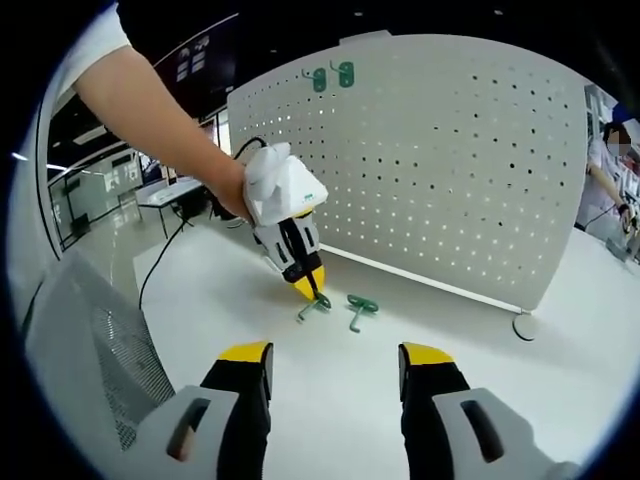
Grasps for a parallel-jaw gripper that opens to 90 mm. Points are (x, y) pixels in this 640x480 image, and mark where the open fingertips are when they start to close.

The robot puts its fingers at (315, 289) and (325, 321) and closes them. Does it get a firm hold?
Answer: Yes

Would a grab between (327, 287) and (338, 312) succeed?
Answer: No

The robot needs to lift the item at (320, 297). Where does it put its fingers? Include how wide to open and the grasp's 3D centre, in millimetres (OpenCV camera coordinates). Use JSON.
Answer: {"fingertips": [[309, 294], [322, 316]], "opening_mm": 48, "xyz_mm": [-22, 80, 282]}

